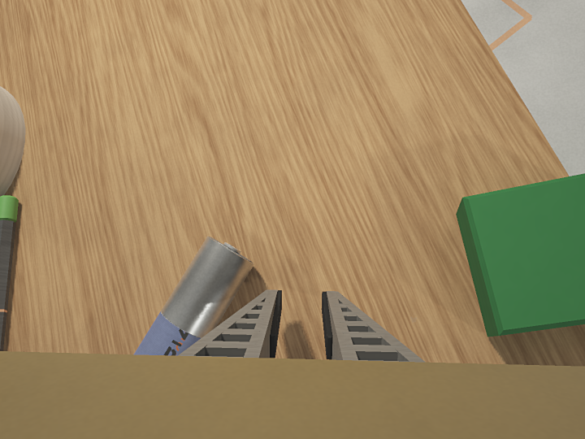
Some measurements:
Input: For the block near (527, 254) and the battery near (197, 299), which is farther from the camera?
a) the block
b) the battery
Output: b)
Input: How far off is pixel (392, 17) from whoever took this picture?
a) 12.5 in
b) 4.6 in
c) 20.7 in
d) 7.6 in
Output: d)
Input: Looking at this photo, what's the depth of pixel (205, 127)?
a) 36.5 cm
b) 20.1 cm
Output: b)
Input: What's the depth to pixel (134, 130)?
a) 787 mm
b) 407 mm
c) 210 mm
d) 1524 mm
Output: c)
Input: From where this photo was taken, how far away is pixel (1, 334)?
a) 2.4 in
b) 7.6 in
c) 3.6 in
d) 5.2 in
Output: b)
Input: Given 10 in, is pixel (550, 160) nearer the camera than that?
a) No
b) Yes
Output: b)
